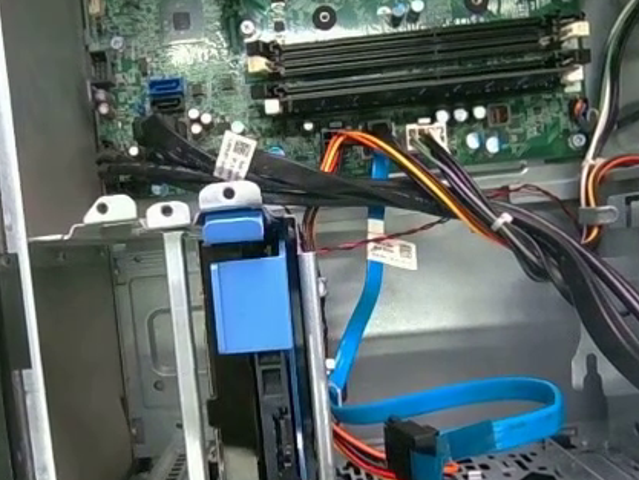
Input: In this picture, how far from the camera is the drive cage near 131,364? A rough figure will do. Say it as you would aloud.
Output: Thirty-two centimetres.
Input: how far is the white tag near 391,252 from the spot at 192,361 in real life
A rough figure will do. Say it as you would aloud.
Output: Twelve centimetres.
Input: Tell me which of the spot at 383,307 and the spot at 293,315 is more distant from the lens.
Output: The spot at 383,307.
